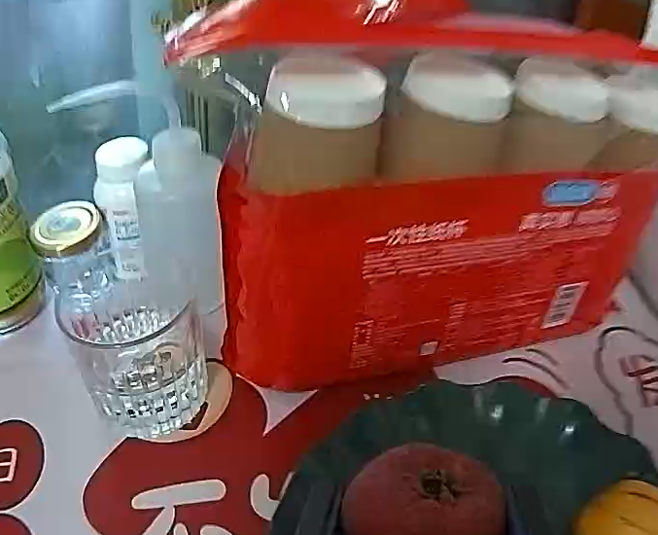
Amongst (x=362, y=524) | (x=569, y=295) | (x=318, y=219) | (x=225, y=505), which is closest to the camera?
(x=362, y=524)

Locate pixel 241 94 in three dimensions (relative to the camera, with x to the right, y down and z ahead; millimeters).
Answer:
(-40, -77, 257)

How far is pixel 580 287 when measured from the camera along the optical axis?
37.5 centimetres

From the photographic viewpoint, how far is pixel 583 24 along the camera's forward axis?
43.6 cm

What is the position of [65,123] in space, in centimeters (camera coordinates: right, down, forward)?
(-20.1, -11.3, 41.6)

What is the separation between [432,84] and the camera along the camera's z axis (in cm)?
27.7

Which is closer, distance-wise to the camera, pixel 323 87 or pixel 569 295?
pixel 323 87

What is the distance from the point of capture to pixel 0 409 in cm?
34.7

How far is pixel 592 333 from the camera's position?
1.387 ft

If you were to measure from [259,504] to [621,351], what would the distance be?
0.286 metres

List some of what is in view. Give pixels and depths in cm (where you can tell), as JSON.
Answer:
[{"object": "clear ribbed drinking glass", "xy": [132, 349]}, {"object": "dark green leaf-shaped plate", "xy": [545, 442], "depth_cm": 32.3}, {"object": "yellow-orange citrus", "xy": [628, 529], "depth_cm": 24.5}, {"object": "small dark-red round fruit", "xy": [424, 524], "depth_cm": 9.7}]

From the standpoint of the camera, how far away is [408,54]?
274 millimetres

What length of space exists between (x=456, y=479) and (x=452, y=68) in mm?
227

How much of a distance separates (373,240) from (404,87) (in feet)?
0.252

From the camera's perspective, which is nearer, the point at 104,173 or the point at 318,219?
the point at 318,219

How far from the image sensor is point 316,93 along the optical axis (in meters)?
0.254

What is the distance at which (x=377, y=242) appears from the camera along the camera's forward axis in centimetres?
29.4

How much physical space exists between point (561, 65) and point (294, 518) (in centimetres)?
28.4
